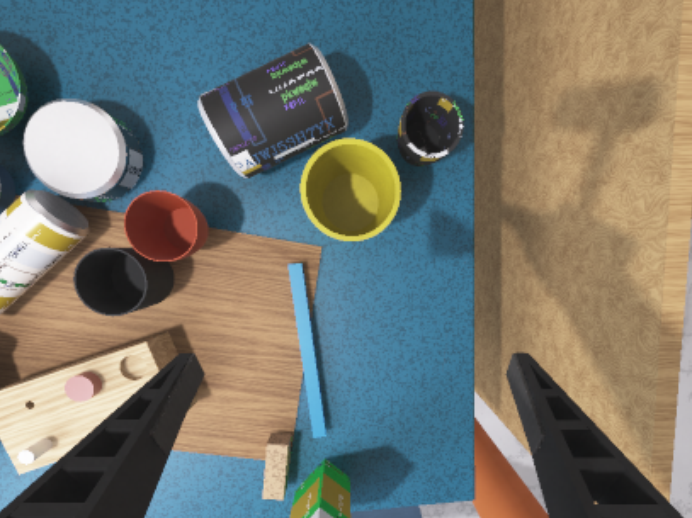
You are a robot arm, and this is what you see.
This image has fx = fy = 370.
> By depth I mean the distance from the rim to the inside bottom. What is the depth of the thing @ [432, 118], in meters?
0.05 meters
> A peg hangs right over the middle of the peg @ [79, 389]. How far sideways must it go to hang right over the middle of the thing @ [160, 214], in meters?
0.17 meters
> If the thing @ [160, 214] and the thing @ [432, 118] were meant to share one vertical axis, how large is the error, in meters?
0.25 meters
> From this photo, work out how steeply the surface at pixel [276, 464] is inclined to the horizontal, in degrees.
1°
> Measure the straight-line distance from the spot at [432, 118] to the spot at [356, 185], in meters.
0.10 meters
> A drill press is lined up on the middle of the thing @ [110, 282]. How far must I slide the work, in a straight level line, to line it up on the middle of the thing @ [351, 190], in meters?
0.22 meters
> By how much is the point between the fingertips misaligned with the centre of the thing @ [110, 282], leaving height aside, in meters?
0.21 meters
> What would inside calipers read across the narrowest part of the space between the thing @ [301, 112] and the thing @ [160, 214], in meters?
0.05 meters
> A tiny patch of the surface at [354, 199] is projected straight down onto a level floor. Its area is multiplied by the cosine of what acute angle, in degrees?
0°
